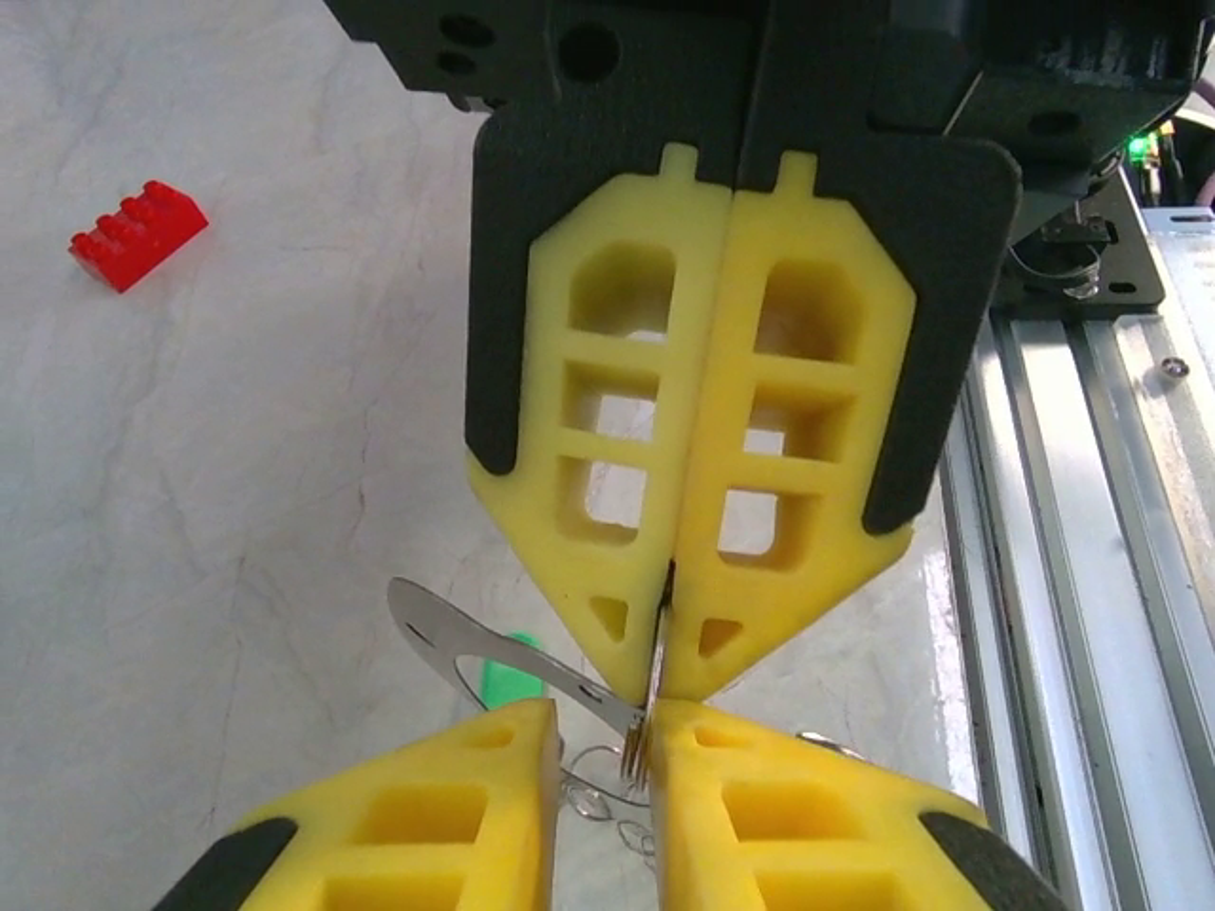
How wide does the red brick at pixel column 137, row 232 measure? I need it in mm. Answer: 38 mm or so.
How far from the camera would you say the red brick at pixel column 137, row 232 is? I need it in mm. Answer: I'd estimate 404 mm.
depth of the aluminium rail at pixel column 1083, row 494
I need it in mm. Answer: Estimated at 282 mm.
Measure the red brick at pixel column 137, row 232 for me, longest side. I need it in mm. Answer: I'd guess 66 mm.
